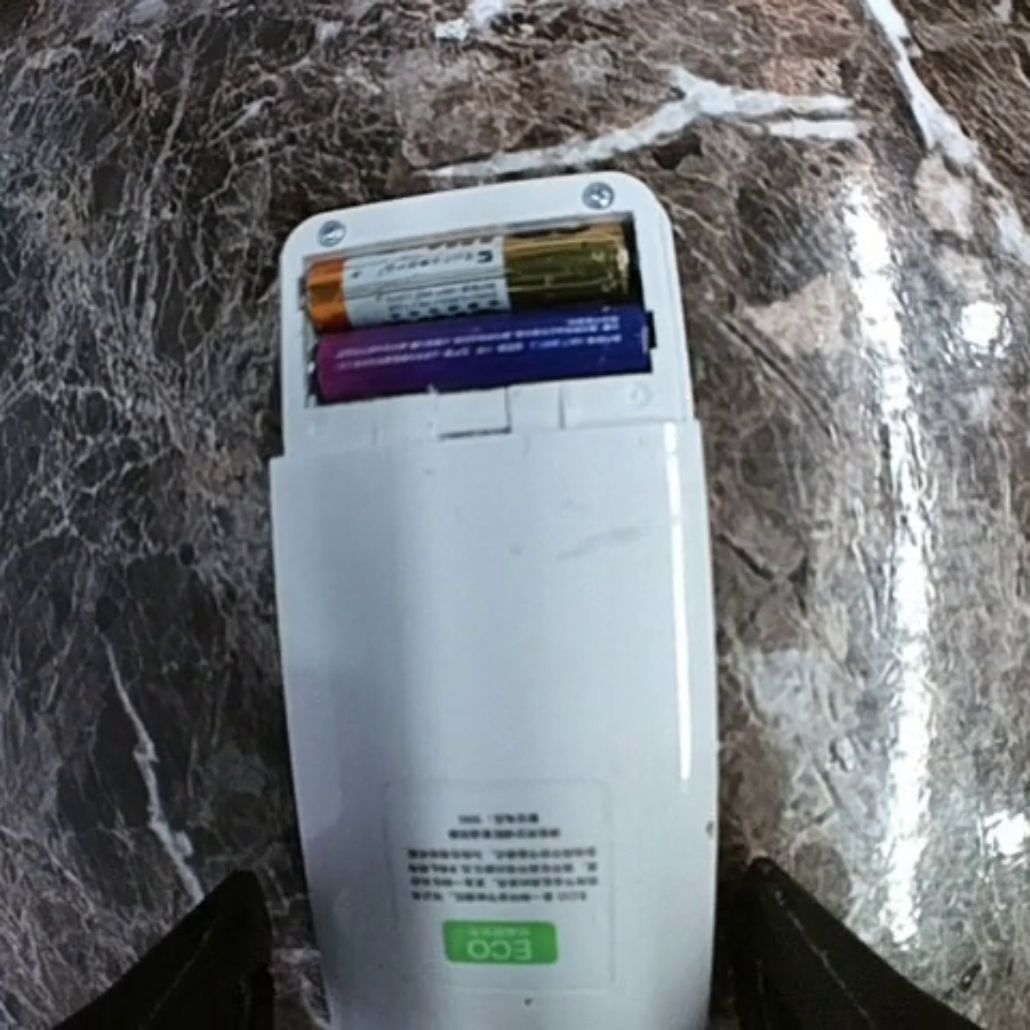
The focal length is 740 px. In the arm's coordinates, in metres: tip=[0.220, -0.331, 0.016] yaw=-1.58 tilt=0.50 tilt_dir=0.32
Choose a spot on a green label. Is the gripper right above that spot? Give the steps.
Green label: pixel (473, 943)
Where the gripper would land: (504, 908)
Gap right in the image ≈ -0.003 m
Gap up in the image ≈ -0.001 m
Image right, in the arm's axes = (cos(yaw), sin(yaw)) = (cos(-1.58), sin(-1.58)) = (-0.009, -1.000)
Image up, in the arm's axes = (-sin(yaw), cos(yaw)) = (1.000, -0.009)
Move = gap right · image right + gap up · image up = -0.003 · (-0.009, -1.000) + (-0.001) · (1.000, -0.009) = (-0.001, 0.003) m
Target = tip + move = (0.220, -0.331) + (-0.001, 0.003) = (0.219, -0.328) m
Length of the move = √((-0.001)² + 0.003²) = 0.003 m
Lined up (within 0.02 m)? 0.003 < 0.02, so yes
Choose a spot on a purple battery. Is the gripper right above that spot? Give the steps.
Purple battery: pixel (488, 352)
Where the gripper would land: (504, 908)
Gap right in the image ≈ 0.000 m
Gap up in the image ≈ 0.074 m
Image right, in the arm's axes = (cos(yaw), sin(yaw)) = (cos(-1.58), sin(-1.58)) = (-0.009, -1.000)
Image up, in the arm's axes = (-sin(yaw), cos(yaw)) = (1.000, -0.009)
Move = gap right · image right + gap up · image up = 0.000 · (-0.009, -1.000) + 0.074 · (1.000, -0.009) = (0.074, -0.001) m
Target = tip + move = (0.220, -0.331) + (0.074, -0.001) = (0.294, -0.332) m
Length of the move = √(0.074² + (-0.001)²) = 0.074 m
Lined up (within 0.02 m)? 0.074 ≥ 0.02, so no
